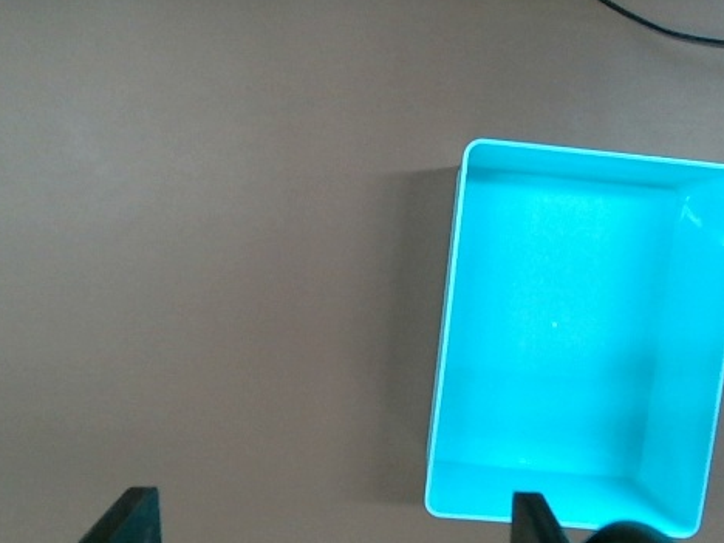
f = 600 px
Q: distance camera the blue box located at (587, 330)
No need to be exact.
A: About 23 inches.
Q: What depth does the camera see point (573, 300) at? No need to be exact.
A: Maybe 23 inches.
Q: Point (659, 447) — depth? No need to be exact.
A: Approximately 22 inches.
Q: Measure the blue box located at (587, 330) to point (424, 481), straight line. No need to be exact.
A: It's about 9 inches.
Q: From where this photo was taken, how far away is point (424, 481)? No need to be exact.
A: Estimated at 24 inches.
